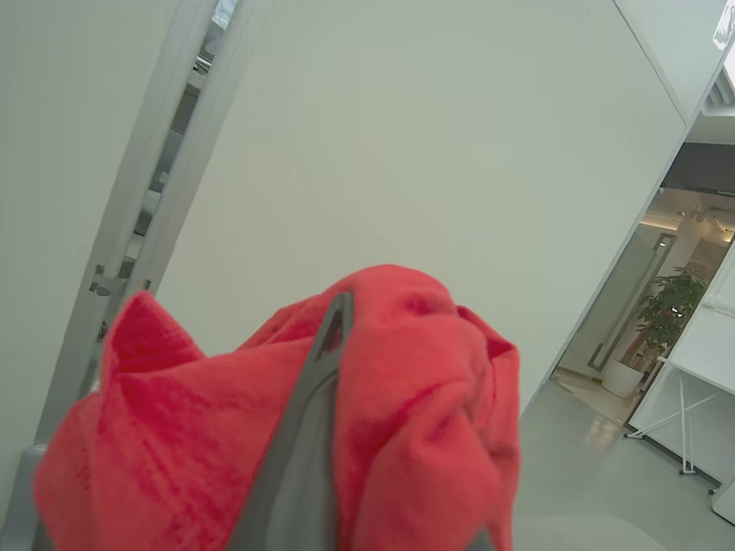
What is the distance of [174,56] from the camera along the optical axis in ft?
1.240

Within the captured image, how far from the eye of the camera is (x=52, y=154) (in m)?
0.359

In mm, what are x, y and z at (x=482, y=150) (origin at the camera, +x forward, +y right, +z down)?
(602, 183, -198)

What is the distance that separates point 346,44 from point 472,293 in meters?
0.473

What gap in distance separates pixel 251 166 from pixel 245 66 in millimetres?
109

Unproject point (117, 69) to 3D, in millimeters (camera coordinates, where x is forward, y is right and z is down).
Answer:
(361, -255, -212)

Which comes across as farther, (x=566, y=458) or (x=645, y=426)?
(x=645, y=426)

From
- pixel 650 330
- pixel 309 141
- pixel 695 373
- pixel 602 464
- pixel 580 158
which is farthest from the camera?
pixel 650 330

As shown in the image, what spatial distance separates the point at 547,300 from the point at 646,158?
0.368 m

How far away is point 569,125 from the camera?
671mm

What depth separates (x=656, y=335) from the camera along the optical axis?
4.057 meters

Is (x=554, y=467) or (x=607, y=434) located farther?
(x=607, y=434)

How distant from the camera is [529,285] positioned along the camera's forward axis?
793 millimetres

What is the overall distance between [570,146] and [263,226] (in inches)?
22.27

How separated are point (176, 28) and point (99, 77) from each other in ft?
0.305

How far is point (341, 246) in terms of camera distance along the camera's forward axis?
55.1 centimetres

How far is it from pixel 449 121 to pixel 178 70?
36.3 centimetres

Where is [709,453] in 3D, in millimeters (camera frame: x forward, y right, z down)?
(2638, 2390, 1244)

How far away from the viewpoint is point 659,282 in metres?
4.197

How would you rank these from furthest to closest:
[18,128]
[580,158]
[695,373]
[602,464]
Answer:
[695,373] > [602,464] > [580,158] > [18,128]

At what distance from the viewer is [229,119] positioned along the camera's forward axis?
423 millimetres

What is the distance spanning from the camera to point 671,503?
214.2 centimetres

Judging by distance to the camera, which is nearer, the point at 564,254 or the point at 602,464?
the point at 564,254
